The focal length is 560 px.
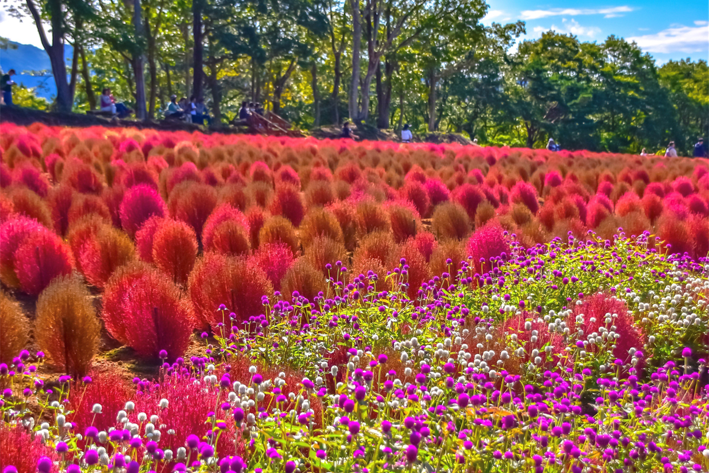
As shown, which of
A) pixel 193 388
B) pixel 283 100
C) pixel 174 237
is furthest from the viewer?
pixel 283 100

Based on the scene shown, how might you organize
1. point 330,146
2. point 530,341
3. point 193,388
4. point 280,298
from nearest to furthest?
point 193,388
point 530,341
point 280,298
point 330,146

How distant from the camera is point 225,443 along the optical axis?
6.16ft

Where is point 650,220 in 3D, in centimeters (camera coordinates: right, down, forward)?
(344, -19, 654)

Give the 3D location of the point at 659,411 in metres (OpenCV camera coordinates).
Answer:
(1.17, 0.67, 2.15)

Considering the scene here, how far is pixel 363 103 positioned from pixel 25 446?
2866cm

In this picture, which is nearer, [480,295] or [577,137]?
[480,295]

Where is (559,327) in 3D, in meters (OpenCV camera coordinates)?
(1.01, 0.45, 2.77)

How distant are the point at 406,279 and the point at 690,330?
1.82 m

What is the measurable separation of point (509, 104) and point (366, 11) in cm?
1772

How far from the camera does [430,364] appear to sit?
255 centimetres

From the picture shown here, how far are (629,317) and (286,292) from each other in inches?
83.1

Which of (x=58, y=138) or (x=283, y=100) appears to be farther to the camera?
(x=283, y=100)

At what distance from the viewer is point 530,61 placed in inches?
1774

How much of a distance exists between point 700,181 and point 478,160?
414 cm

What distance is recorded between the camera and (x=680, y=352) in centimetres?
341

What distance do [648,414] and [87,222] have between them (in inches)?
162

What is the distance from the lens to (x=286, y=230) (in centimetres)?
462

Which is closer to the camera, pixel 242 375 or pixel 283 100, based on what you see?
pixel 242 375

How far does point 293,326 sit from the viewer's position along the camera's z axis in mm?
2986

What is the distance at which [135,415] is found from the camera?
6.84ft

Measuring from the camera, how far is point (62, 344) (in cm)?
279

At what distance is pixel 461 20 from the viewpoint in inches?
1150
